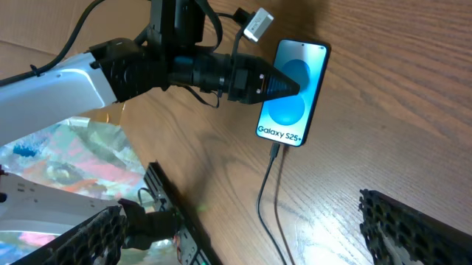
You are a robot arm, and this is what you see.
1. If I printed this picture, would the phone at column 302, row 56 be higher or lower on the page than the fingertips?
higher
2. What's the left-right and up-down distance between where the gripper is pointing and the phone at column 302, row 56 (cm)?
10.5 cm to the right / 2.3 cm up
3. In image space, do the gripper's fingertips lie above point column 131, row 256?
yes
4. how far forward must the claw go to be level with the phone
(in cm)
31.7 cm
